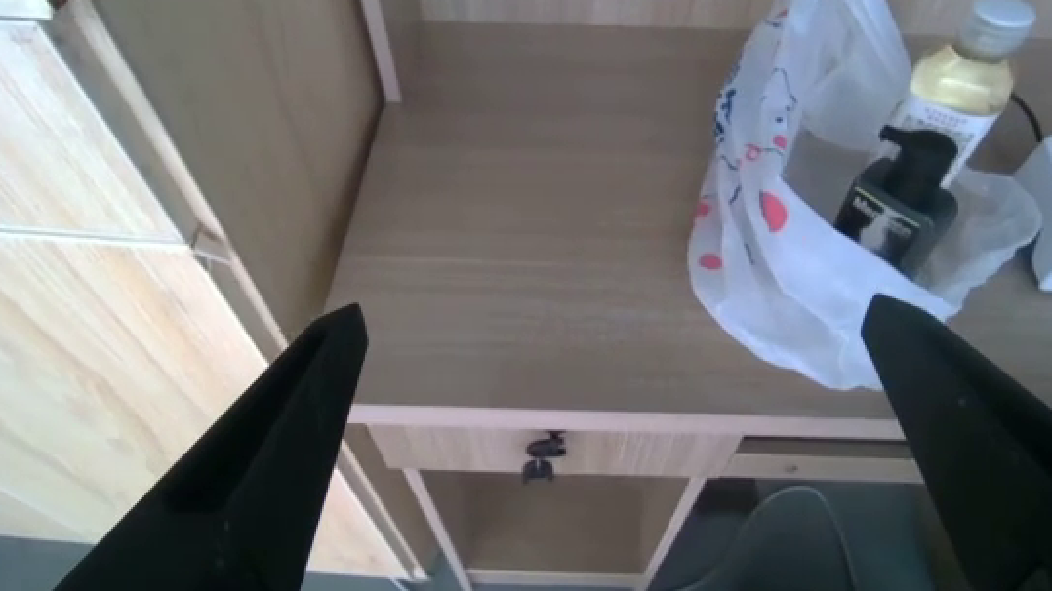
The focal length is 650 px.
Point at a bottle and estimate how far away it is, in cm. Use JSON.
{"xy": [896, 213], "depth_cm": 41.2}
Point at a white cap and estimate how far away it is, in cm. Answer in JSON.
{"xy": [996, 28], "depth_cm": 39.0}
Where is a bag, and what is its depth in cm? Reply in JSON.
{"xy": [789, 279], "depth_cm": 42.6}
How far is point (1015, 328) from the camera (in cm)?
47.9
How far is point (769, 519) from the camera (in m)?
1.111
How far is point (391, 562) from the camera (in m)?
0.924
